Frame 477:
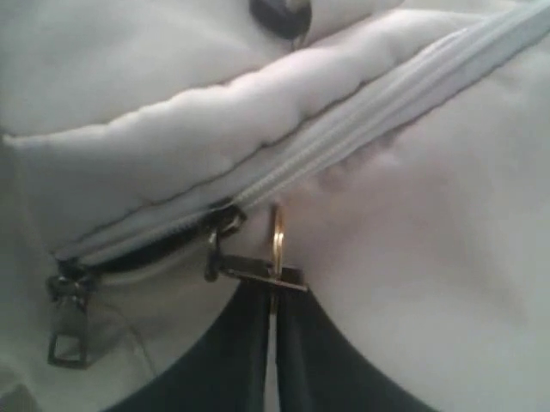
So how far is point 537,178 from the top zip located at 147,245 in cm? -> Approx. 14.3 centimetres.
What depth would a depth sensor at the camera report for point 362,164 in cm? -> Approx. 15.1 centimetres.
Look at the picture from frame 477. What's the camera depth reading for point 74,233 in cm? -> Approx. 12.7 centimetres.
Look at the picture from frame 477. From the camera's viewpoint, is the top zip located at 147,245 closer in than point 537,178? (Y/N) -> Y.
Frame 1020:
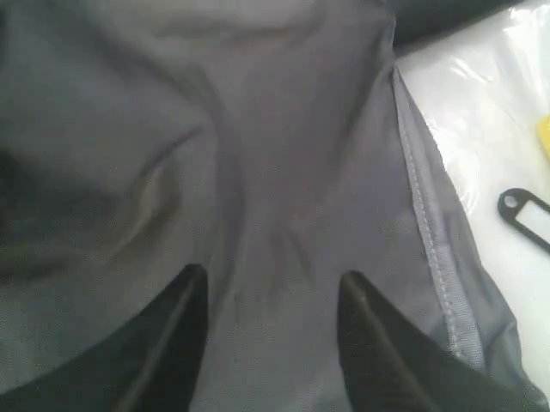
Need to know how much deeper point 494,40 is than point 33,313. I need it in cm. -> Approx. 6.4 centimetres.
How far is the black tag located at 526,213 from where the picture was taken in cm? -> Approx. 22.1 centimetres.
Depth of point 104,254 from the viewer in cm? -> Approx. 22.9 centimetres.
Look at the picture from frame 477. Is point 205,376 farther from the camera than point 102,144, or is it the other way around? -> Point 102,144.
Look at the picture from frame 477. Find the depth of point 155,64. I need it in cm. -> Approx. 13.1 centimetres.
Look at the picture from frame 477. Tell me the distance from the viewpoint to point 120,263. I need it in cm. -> Approx. 13.1 centimetres.
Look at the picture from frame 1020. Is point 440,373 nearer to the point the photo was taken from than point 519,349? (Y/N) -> Y.
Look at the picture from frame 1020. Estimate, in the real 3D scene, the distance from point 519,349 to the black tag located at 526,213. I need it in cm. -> Approx. 6.9 centimetres.
